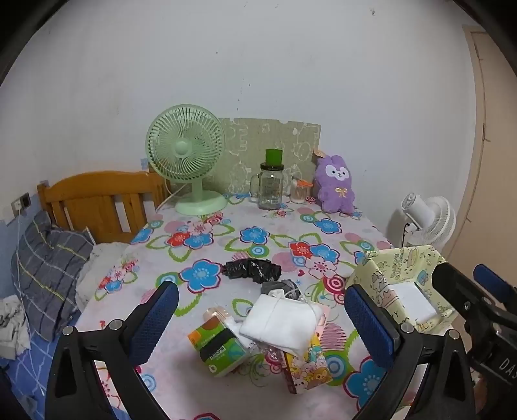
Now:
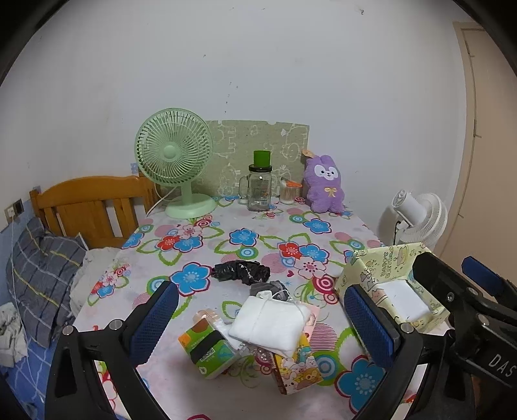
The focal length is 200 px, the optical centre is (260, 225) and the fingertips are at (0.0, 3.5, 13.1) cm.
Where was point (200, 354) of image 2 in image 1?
[209, 352]
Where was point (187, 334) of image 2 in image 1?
[197, 331]
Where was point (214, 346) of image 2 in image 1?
[225, 344]
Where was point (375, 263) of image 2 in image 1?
[386, 264]
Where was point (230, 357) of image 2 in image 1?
[241, 356]
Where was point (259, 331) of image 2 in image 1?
[271, 330]
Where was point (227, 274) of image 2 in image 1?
[238, 272]
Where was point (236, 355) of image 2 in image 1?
[246, 354]
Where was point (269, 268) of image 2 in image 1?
[280, 267]
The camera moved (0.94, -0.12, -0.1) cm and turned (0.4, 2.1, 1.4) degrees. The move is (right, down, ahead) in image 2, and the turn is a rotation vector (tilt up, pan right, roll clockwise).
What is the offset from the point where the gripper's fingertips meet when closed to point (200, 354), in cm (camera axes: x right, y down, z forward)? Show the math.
Same point in image 1: (209, 352)
Lens distortion: too large to triangulate
Depth ≈ 20.1 cm
Right of the camera ≈ -7.5 cm
Down from the camera ≈ 16.0 cm
Offset = (right, down, depth) - fingertips = (-7.5, 16.0, 20.1) - (0.0, 3.5, 13.1) = (-7.5, 12.5, 7.0) cm
Between the fingers? no
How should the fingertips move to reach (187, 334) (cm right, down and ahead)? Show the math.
Same point in image 1: (197, 331)
Lens distortion: too large to triangulate
Depth ≈ 22.6 cm
Right of the camera ≈ -9.9 cm
Down from the camera ≈ 14.6 cm
Offset = (right, down, depth) - fingertips = (-9.9, 14.6, 22.6) - (0.0, 3.5, 13.1) = (-9.9, 11.1, 9.5) cm
Between the fingers? no
